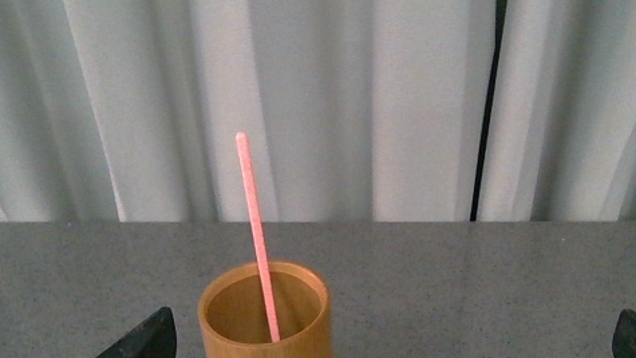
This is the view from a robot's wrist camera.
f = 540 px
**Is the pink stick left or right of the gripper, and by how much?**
Left: 73mm

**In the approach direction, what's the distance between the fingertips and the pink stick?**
246mm

